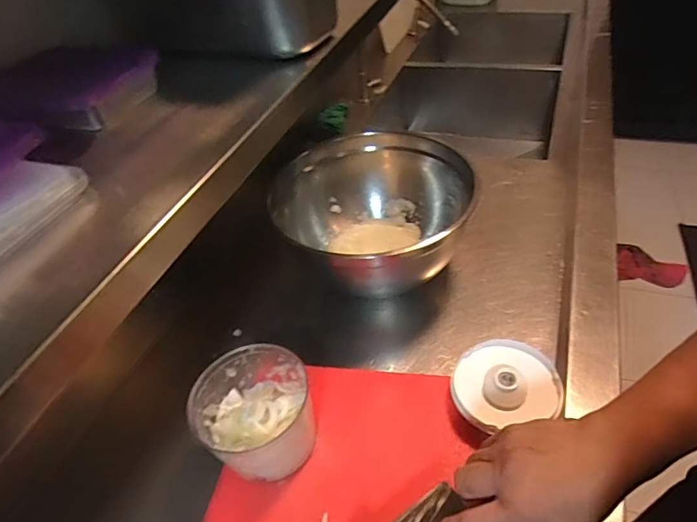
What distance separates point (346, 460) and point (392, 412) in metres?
0.082

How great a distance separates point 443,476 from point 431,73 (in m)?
1.175

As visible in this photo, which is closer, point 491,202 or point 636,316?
point 491,202

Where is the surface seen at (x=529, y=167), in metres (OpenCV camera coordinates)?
(0.366, -0.189, 0.962)

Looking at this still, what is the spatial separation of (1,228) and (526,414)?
53.9 cm

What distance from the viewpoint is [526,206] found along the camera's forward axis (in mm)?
882

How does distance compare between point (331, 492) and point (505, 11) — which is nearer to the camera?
point (331, 492)

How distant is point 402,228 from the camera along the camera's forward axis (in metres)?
0.867

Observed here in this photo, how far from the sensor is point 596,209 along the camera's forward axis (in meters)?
0.849

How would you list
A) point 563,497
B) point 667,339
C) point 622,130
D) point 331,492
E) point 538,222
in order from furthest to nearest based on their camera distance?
point 622,130 > point 667,339 > point 538,222 > point 331,492 > point 563,497

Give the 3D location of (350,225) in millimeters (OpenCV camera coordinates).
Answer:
(4, -63, 872)

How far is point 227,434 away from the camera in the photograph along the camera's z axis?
55.1 cm

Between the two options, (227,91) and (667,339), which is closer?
(227,91)

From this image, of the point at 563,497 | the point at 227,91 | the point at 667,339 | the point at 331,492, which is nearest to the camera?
the point at 563,497

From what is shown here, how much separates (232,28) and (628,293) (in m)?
1.655

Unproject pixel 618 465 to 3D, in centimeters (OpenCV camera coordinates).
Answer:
(20.9, 15.8, 36.8)

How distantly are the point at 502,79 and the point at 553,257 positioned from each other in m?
0.751

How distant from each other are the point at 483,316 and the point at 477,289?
0.197ft

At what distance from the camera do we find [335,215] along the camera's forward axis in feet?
2.845

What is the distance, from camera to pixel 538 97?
1367 mm

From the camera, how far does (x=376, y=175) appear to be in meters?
0.856

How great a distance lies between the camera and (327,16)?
1.879 feet

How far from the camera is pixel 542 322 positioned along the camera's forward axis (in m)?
0.693
